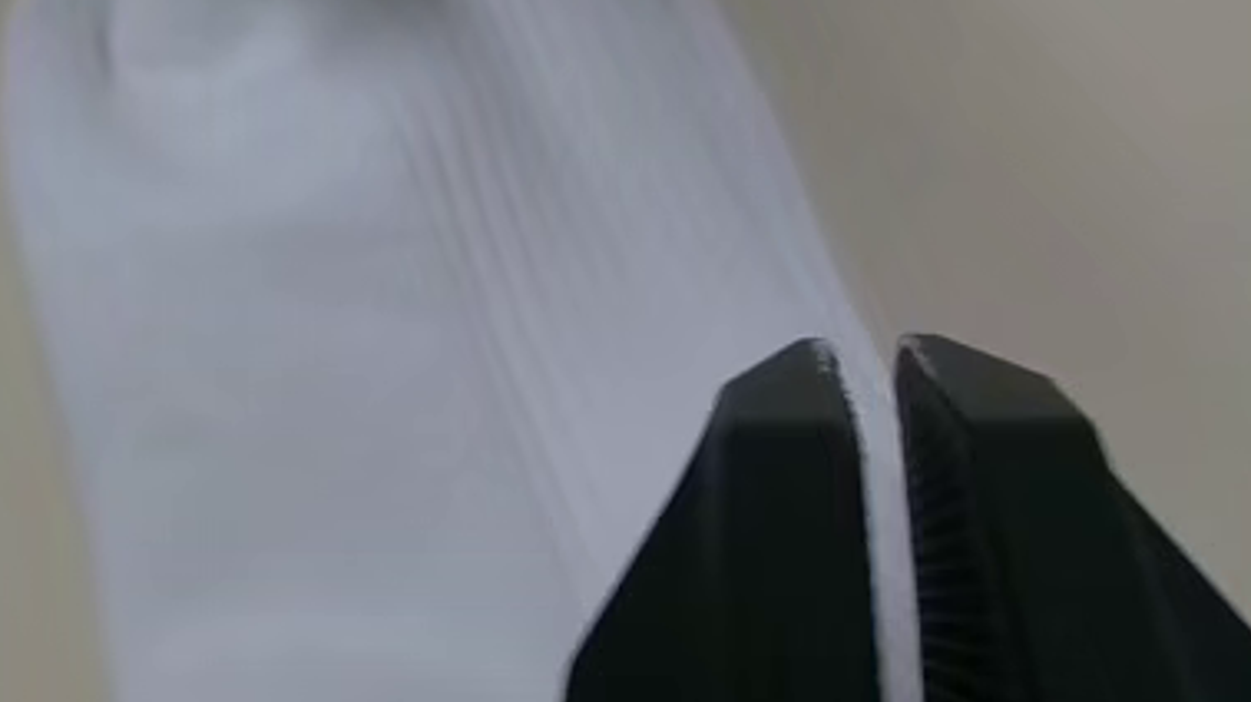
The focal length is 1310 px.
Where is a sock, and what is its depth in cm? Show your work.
Pixel: (415, 220)
Edges: (68, 426), (839, 281)
Apparent size = sqrt((839 - 68)^2 + (426 - 281)^2) = 785 px
Actual size: about 8.6 cm
Depth = focal length * actual size / apparent size = 1310 * 8.6 / 785 = 14.4 cm
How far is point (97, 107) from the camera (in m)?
0.157
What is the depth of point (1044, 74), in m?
0.185
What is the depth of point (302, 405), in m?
0.141
